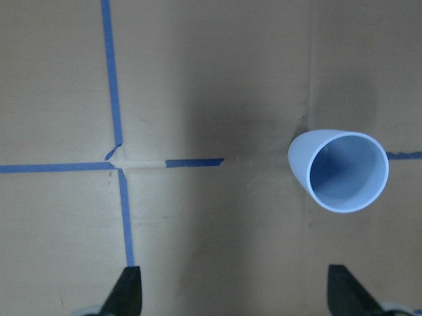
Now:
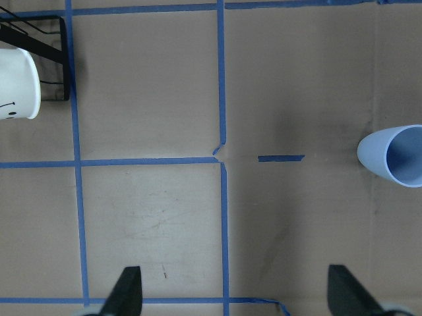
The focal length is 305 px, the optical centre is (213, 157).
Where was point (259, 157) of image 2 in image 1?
[167, 162]
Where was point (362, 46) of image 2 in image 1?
[297, 15]
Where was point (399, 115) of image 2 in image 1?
[342, 108]
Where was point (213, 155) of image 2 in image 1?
[108, 159]
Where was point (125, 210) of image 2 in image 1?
[3, 228]
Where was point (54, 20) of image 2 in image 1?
out of view
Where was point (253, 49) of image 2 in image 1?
[151, 18]
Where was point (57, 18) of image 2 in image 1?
out of view
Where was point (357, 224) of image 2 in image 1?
[287, 239]
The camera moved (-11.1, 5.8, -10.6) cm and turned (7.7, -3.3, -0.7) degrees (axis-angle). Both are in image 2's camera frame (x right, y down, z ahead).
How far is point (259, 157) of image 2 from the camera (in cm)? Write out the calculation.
In image 1: (167, 162)
Lens distortion: small
Without the rotation = (167, 162) rotated by (-7.7, 3.3, 0.7) degrees = (184, 203)
Parallax in x = 184 - 259 = -75 px
Pixels from centre = 184 - 213 = -29 px
Depth = (focal length × move right - pixels from centre × move ahead) / parallax = (305 × (-11.1) - (-29) × (-10.6)) / (-75) = (-3385.5 - 307.4) / (-75) = -3692.9 / (-75) = 49.2 cm
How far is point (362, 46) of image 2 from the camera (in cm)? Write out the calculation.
In image 1: (297, 15)
Lens distortion: small
Without the rotation = (297, 15) rotated by (-7.7, 3.3, 0.7) degrees = (313, 61)
Parallax in x = 313 - 362 = -49 px
Pixels from centre = 313 - 213 = 100 px
Depth = (focal length × move right - pixels from centre × move ahead) / parallax = (305 × (-11.1) - 100 × (-10.6)) / (-49) = (-3385.5 - (-1060)) / (-49) = -2325.5 / (-49) = 47.5 cm
